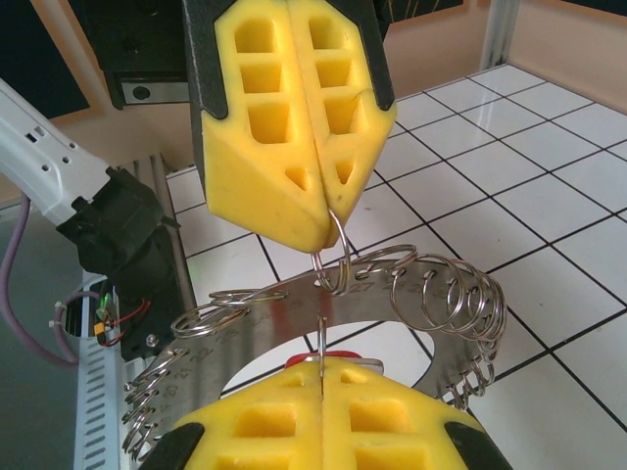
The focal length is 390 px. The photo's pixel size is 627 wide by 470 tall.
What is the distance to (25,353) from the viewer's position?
0.43m

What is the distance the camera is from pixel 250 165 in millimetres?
89

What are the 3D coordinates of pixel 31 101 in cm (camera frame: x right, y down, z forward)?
(-42.3, -20.7, 57.6)

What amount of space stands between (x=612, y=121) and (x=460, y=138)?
0.758 feet

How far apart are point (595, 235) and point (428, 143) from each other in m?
0.27

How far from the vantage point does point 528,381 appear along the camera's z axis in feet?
1.12

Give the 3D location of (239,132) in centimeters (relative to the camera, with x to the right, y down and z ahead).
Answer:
(-1.7, -2.4, 8.9)

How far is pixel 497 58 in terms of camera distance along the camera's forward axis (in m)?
0.82

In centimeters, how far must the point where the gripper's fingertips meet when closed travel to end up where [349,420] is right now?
2.9

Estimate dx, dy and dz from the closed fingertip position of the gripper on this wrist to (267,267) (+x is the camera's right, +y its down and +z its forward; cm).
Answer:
(-5.8, 0.1, 38.4)

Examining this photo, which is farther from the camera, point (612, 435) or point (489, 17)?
point (489, 17)

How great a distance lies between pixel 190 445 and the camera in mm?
58

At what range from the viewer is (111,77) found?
129 millimetres

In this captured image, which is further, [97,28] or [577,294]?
[577,294]

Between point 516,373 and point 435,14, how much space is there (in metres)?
0.67

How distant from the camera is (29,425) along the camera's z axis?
373 millimetres

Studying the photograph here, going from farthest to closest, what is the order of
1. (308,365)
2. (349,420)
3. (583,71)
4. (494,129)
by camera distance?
(583,71) → (494,129) → (308,365) → (349,420)

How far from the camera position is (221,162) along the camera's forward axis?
9.2 cm

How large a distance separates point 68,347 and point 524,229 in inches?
21.58

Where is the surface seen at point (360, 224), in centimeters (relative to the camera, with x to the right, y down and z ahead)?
(6.1, -1.9, 50.9)

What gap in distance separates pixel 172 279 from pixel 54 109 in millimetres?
365

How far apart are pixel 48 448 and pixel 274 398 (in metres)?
0.41

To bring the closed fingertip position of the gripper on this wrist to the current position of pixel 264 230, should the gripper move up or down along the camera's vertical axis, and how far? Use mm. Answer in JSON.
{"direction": "up", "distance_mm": 37}

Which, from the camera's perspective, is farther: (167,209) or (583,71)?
(583,71)

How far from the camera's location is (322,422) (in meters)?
0.06

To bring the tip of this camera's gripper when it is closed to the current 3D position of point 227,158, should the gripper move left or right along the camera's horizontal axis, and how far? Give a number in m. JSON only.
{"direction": "left", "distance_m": 0.022}

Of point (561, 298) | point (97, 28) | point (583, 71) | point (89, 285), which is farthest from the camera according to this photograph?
point (583, 71)
